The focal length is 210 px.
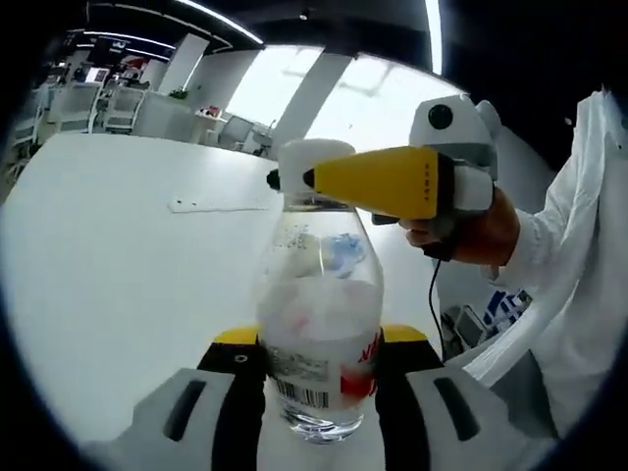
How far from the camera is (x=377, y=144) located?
7.854ft

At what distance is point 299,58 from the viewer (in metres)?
2.767

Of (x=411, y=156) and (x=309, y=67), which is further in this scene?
(x=309, y=67)

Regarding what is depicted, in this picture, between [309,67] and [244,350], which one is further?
[309,67]

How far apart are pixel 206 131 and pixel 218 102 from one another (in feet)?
6.968

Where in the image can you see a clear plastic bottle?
[320, 324]

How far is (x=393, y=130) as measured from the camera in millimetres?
2264

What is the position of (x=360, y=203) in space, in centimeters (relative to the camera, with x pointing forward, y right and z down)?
(6.2, 1.2, -0.9)

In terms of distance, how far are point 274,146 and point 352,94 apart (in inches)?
57.84

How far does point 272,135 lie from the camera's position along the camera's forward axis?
3055mm

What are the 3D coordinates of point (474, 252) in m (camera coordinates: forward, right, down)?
(0.151, 0.142, 0.018)

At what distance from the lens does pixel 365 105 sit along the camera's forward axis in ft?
7.821

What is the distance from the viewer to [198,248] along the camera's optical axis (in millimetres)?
281

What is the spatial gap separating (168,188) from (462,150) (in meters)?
0.513

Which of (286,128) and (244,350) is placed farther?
(286,128)

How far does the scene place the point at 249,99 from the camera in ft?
10.804

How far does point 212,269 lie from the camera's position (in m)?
0.265

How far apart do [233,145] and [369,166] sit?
3.049 m
